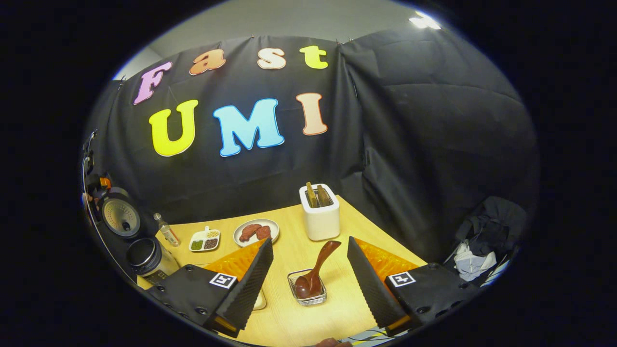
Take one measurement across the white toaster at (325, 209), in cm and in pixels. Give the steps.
Physical size: about 11.7 cm
Edges: (303, 213), (339, 207)
Apparent size = sqrt((339 - 303)^2 + (213 - 207)^2) = 36 px
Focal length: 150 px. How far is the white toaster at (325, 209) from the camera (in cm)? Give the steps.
Depth = focal length * physical size / apparent size = 150 * 11.7 / 36 = 48.8 cm
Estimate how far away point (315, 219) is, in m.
0.473
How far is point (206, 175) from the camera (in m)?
0.707
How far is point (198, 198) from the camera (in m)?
0.706
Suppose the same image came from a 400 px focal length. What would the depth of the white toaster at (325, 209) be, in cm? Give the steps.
Depth = focal length * physical size / apparent size = 400 * 11.7 / 36 = 130.0 cm
